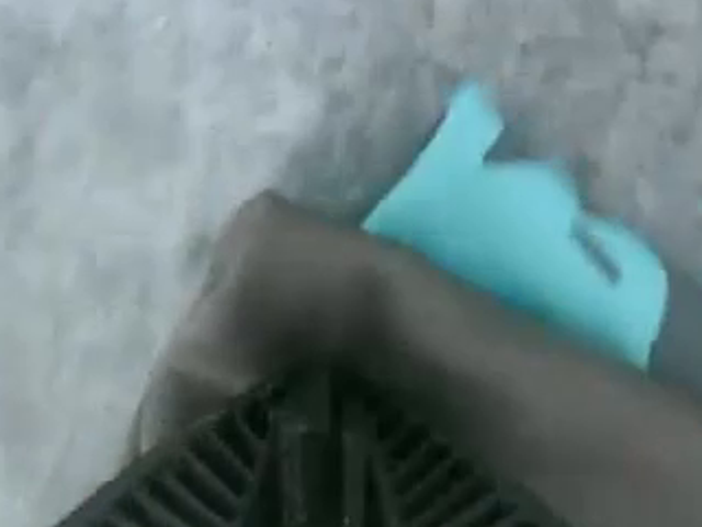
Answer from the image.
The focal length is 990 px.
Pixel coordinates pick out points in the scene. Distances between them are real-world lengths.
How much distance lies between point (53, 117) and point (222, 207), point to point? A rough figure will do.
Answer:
1 inch.
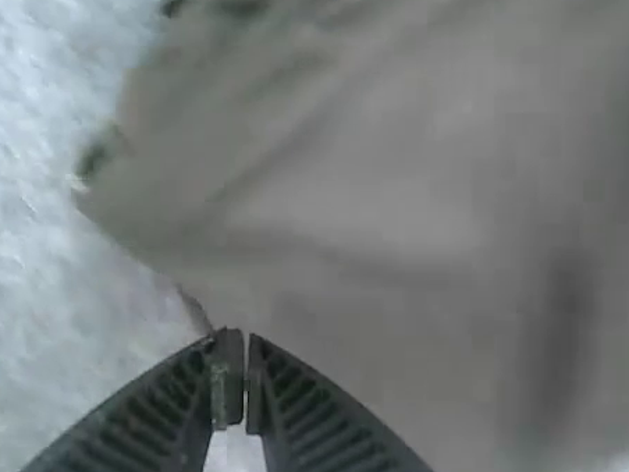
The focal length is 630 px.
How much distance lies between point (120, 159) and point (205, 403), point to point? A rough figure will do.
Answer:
3 inches.
